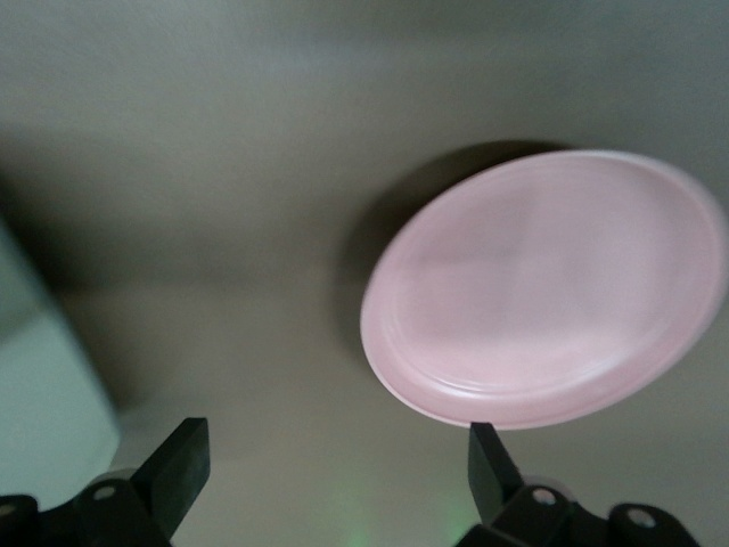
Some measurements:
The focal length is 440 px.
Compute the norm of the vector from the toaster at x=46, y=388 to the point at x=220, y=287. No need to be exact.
about 103mm
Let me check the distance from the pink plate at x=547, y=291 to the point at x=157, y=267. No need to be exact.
about 231mm
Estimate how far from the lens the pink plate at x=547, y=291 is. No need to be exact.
about 269mm
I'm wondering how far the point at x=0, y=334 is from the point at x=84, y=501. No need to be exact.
about 152mm
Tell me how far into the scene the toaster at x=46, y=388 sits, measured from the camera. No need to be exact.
about 232mm
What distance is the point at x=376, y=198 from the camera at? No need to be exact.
about 234mm
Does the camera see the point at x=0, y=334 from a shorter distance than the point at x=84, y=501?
no
